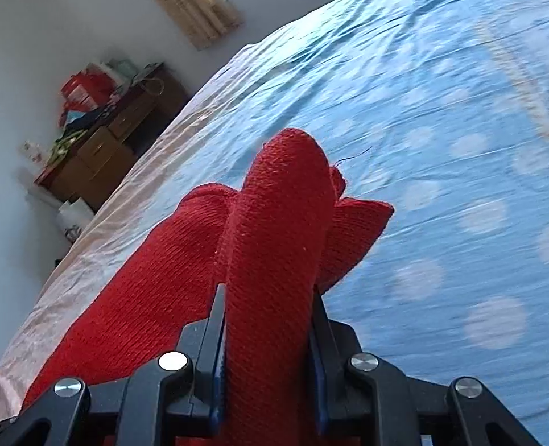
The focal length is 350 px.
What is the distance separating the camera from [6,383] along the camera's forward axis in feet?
1.420

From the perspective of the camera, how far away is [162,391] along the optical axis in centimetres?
6.7

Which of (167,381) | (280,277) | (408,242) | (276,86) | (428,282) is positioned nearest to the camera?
(167,381)

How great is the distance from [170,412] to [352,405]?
0.039 meters

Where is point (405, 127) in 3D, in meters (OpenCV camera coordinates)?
(0.120, -0.086, 0.294)

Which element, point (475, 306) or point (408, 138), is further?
point (408, 138)

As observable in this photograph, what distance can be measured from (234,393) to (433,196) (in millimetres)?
192

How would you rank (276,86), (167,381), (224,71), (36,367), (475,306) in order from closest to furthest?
(167,381) < (475,306) < (36,367) < (276,86) < (224,71)

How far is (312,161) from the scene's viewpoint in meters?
0.109

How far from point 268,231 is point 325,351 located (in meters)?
0.036

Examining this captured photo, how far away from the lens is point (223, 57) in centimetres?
223.3

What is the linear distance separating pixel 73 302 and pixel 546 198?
1.997 feet

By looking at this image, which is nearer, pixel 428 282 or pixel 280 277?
pixel 280 277

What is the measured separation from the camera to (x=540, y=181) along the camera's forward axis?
16.9 centimetres

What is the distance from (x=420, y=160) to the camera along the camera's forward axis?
0.253 meters

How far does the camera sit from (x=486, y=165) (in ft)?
0.679

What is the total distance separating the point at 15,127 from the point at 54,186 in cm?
57.3

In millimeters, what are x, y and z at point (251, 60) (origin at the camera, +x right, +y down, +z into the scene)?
(-74, -527, 1054)

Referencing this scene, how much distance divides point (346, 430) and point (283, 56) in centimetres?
87.4

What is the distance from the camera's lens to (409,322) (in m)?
0.172

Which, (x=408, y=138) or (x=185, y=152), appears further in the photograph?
(x=185, y=152)

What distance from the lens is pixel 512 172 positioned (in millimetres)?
188

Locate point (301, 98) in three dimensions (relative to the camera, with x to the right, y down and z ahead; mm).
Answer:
(42, -186, 502)
